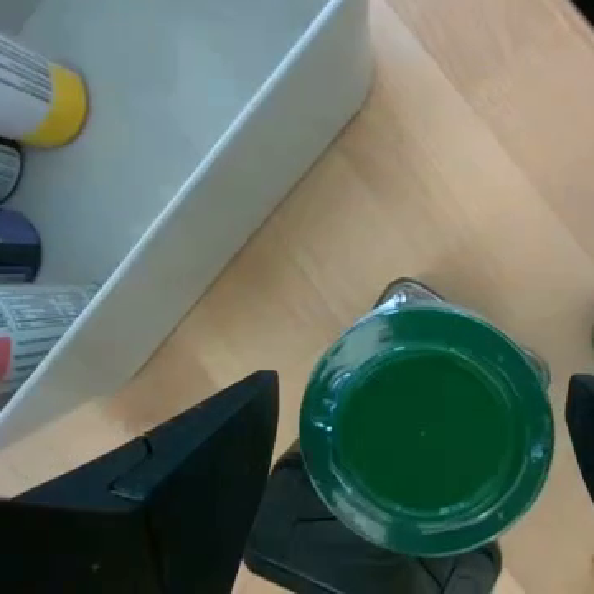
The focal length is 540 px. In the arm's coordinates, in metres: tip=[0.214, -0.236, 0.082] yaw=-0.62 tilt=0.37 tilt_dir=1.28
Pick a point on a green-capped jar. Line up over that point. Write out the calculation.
Green-capped jar: at (426, 414)
Where the gripper would land: (420, 395)
Gap right in the image ≈ 0.002 m
Gap up in the image ≈ 0.000 m
Image right, in the arm's axes = (cos(yaw), sin(yaw)) = (cos(-0.62), sin(-0.62)) = (0.814, -0.581)
Image up, in the arm's axes = (-sin(yaw), cos(yaw)) = (0.581, 0.814)
Move = gap right * image right + gap up * image up = 0.002 * (0.814, -0.581) + 0.000 * (0.581, 0.814) = (0.002, -0.001) m
New position = tip + move = (0.214, -0.236) + (0.002, -0.001) = (0.216, -0.237) m
Length of the move = sqrt(0.002^2 + (-0.001)^2) = 0.002 m
Lined up to begin with (within 0.02 m)? 0.002 < 0.02, so yes
